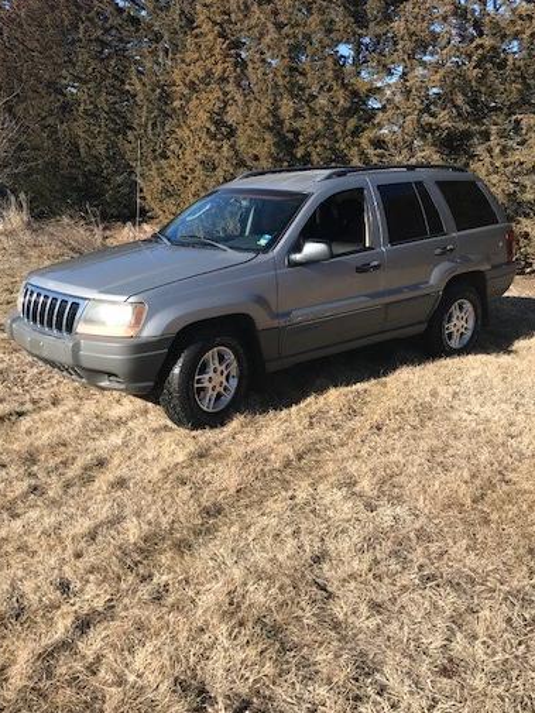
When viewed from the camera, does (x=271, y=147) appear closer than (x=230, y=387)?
No

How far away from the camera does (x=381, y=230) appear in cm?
576

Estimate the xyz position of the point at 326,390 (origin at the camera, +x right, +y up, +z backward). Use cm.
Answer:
(47, -27, -549)

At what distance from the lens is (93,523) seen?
3341mm

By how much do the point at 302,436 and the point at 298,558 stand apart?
142 centimetres

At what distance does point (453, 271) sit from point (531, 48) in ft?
6.84

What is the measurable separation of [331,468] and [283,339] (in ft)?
4.06

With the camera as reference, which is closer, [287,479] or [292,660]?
[292,660]

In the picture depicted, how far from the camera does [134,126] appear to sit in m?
16.7

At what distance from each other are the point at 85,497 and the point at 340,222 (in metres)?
3.13

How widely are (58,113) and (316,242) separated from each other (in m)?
10.2

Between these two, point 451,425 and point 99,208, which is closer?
point 451,425

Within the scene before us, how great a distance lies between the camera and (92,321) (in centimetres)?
431

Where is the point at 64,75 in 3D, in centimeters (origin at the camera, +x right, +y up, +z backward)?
(-397, 549, -1319)

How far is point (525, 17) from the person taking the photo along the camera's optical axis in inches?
98.4

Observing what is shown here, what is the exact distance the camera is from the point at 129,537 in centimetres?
326

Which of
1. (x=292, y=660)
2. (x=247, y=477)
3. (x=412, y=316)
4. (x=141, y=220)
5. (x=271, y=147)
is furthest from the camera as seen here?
(x=141, y=220)

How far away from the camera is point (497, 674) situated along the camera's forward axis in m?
2.53

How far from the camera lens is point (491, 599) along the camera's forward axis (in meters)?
2.95

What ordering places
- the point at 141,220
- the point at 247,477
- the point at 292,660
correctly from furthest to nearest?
the point at 141,220
the point at 247,477
the point at 292,660

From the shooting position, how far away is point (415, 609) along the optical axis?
113 inches

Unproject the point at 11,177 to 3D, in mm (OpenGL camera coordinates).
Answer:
(-2926, 2054, -7770)

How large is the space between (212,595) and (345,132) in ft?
28.8
